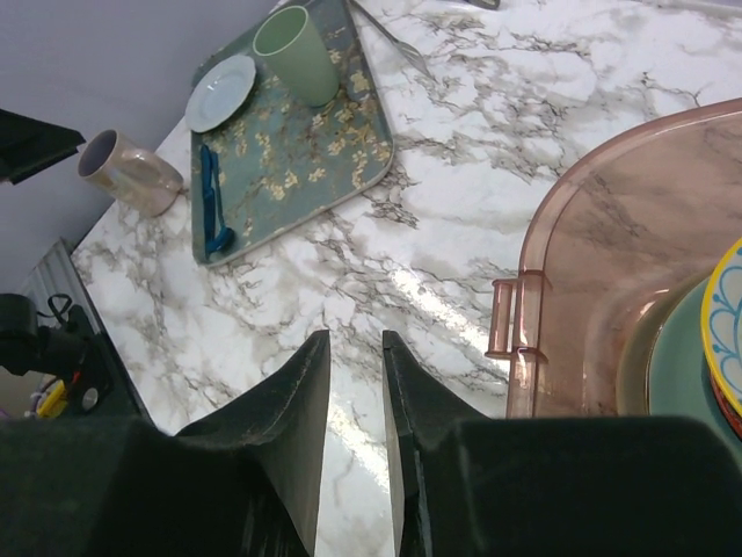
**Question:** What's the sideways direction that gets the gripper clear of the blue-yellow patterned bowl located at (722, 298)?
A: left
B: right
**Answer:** A: left

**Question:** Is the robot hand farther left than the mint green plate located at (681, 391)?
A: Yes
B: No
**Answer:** A: Yes

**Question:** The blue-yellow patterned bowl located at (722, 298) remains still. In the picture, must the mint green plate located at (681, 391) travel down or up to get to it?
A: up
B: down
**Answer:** A: up

